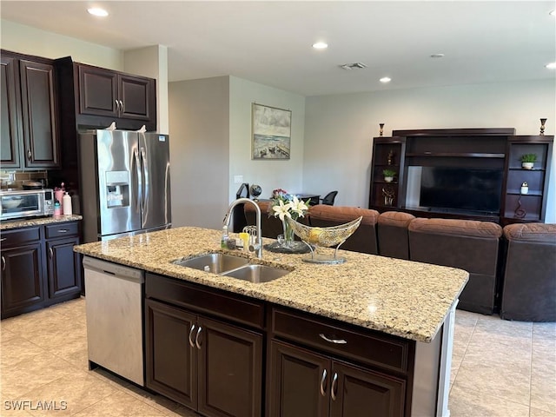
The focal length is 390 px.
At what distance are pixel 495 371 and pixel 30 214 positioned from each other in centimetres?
423

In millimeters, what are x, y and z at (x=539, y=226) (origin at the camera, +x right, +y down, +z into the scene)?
(2350, 160, 3535)

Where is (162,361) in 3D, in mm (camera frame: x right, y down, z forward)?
(-685, 905, 2318)

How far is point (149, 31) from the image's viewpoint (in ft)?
13.2

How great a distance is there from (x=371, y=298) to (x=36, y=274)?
3374 mm

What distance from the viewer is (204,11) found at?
11.3ft

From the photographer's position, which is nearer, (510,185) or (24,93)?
(24,93)

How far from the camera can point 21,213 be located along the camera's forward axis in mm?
3697

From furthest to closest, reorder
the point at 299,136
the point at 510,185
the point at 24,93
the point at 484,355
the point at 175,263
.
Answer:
the point at 299,136 > the point at 510,185 > the point at 24,93 > the point at 484,355 > the point at 175,263

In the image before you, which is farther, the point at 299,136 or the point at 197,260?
the point at 299,136

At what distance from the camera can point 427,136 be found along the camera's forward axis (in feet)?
22.3

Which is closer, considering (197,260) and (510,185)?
(197,260)

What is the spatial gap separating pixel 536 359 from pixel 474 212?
3.83 m

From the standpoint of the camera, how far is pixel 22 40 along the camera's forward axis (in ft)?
12.8

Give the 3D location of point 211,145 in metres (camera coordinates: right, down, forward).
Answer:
(-1.08, -1.03, 6.41)

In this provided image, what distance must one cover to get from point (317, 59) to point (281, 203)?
3.24 metres

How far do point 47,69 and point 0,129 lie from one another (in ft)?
2.52

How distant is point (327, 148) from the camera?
8.00m

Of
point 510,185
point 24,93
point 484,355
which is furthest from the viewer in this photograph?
point 510,185

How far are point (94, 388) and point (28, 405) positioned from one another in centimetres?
37

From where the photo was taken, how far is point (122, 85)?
4.23 meters

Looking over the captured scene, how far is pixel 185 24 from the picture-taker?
12.5 feet

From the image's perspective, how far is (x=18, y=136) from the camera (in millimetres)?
3689
